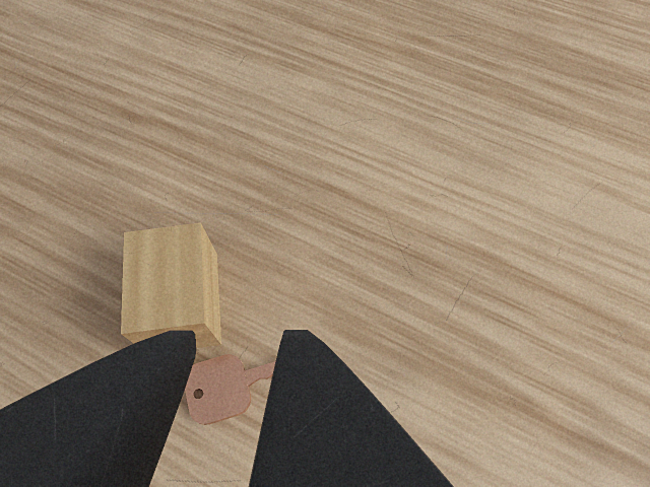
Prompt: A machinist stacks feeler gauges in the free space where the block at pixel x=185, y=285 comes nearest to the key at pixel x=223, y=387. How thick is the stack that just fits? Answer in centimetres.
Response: 0.6 centimeters

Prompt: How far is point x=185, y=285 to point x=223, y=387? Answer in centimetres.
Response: 4.5 centimeters

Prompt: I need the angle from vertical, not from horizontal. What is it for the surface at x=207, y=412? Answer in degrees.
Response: 90°

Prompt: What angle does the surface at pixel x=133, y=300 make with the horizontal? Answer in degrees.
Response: 0°

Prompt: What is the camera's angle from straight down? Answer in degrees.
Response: 25°

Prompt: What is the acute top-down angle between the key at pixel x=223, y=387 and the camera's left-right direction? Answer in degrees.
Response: 17°

